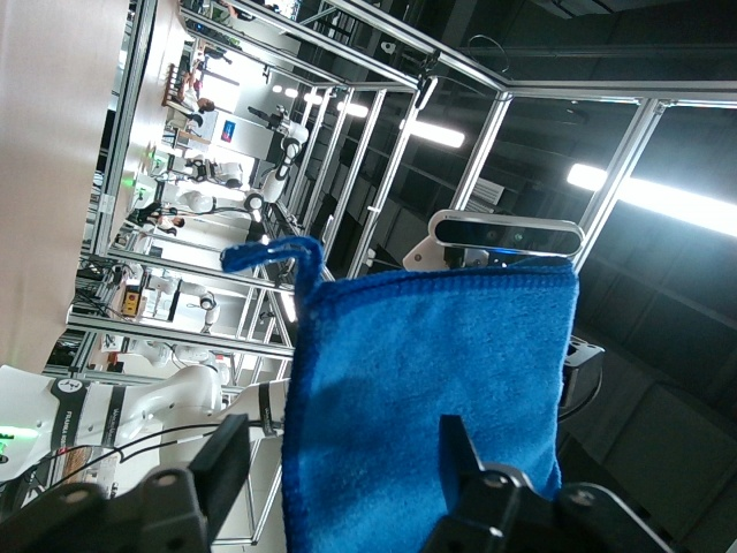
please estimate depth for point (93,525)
about 0.100 m
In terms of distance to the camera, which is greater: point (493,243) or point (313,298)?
point (493,243)
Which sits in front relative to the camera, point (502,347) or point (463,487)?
point (463,487)
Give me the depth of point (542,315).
about 0.168 m
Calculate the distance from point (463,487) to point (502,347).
about 0.060 m
